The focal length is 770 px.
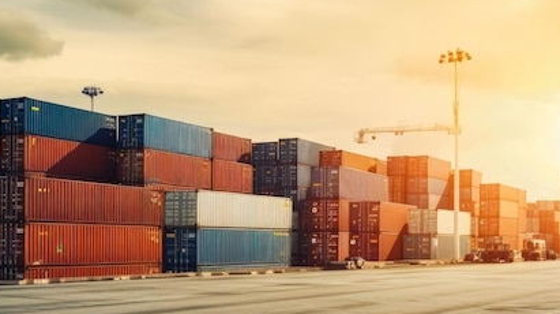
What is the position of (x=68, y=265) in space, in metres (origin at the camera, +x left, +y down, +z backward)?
(11.23, 5.76, -41.31)

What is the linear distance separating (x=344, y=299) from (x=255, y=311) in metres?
5.82

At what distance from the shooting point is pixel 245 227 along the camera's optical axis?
53428 mm

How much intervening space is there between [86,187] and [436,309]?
79.1 feet

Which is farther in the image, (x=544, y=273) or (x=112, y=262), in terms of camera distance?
(x=544, y=273)

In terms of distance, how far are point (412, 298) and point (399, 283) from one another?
33.3ft

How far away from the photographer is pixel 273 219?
185 feet

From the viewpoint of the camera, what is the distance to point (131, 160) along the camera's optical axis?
50372 mm

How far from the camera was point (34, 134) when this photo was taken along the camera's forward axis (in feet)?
148

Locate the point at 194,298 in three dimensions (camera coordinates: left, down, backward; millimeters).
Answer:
(3263, 5363, -29490)

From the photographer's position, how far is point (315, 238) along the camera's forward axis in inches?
2619

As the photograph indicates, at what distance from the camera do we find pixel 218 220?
50401mm

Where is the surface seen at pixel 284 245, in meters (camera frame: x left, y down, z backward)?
(-0.31, 6.58, -57.75)

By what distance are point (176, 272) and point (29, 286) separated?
13.4 meters

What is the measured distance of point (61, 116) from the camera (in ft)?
156

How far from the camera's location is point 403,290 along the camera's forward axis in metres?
34.2

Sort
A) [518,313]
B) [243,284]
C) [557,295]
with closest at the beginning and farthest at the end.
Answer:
[518,313] → [557,295] → [243,284]

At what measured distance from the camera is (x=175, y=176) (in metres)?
52.3

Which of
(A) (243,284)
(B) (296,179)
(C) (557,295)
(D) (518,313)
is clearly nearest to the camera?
(D) (518,313)

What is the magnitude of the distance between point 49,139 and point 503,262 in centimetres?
5078

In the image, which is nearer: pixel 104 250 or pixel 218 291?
pixel 218 291

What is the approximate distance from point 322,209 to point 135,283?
2837 centimetres

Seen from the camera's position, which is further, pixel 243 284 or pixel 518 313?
pixel 243 284
